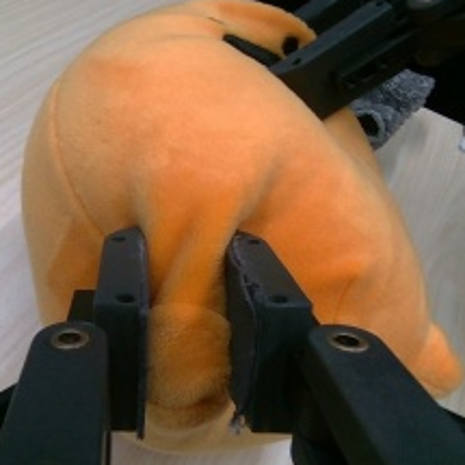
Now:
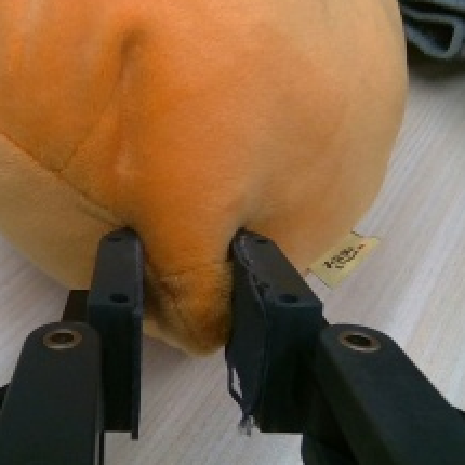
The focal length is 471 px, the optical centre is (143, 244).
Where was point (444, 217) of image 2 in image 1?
hidden
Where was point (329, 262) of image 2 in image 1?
hidden
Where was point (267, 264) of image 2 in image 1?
on the gripper
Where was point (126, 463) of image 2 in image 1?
out of view
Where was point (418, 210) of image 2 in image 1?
hidden
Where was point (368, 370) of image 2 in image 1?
on the gripper
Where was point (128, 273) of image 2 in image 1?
on the gripper
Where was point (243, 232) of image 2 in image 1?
on the gripper
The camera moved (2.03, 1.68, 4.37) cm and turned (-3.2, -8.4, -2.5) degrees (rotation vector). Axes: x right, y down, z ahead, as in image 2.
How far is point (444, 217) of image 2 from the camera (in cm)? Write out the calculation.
Match in image 1: hidden, so can't triangulate
Depth by eye: about 19.6 cm
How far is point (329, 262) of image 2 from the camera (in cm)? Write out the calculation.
Match in image 1: hidden, so can't triangulate
Depth by eye: about 17.7 cm
